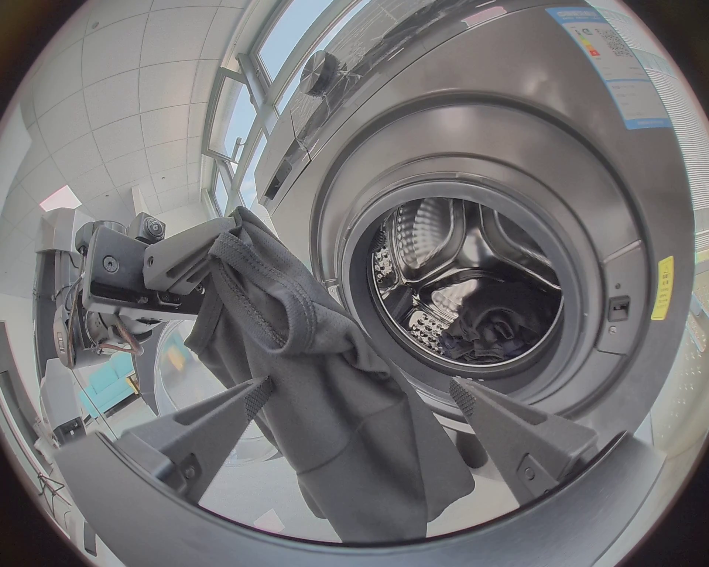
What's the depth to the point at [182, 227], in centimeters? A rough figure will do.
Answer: 288 centimetres
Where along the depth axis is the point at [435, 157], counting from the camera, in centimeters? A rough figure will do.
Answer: 15 centimetres
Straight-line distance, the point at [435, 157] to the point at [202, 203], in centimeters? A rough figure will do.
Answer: 468 centimetres
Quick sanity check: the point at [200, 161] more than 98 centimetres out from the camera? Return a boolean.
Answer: true
